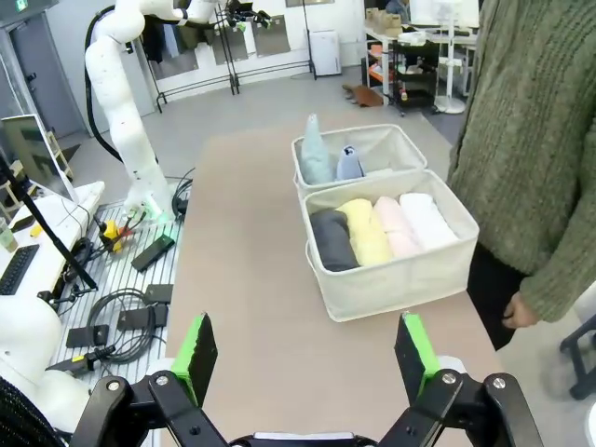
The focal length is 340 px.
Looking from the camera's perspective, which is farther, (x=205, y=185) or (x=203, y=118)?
(x=203, y=118)

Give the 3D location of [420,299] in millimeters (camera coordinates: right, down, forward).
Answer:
(225, 127, 588)

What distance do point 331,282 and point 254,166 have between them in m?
0.59

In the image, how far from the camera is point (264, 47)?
157.59 inches

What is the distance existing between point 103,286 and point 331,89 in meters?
3.43

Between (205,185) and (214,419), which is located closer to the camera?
(214,419)

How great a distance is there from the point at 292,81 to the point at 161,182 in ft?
11.44

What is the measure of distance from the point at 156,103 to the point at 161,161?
1.64 meters

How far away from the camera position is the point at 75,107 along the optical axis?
377.3 cm

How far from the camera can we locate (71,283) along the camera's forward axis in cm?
94.9

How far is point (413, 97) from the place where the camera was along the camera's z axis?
299.0 cm

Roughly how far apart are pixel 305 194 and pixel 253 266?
0.634 feet

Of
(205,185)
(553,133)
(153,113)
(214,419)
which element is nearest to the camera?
(553,133)

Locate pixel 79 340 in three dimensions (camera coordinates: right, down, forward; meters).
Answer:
(-0.616, 0.308, 0.773)

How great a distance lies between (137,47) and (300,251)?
13.943 feet

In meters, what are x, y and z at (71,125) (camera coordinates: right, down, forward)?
(-3.352, -1.555, 4.003)

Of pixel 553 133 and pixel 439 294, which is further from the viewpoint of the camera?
pixel 439 294

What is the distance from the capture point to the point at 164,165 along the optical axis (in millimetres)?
2954

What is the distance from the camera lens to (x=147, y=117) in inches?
159.64

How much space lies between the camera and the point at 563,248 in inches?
15.21

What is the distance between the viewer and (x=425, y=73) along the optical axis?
278.1 cm

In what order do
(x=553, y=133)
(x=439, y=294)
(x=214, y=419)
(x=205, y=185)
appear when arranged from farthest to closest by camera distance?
(x=205, y=185), (x=439, y=294), (x=214, y=419), (x=553, y=133)

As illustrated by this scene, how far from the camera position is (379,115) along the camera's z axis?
3.04 metres
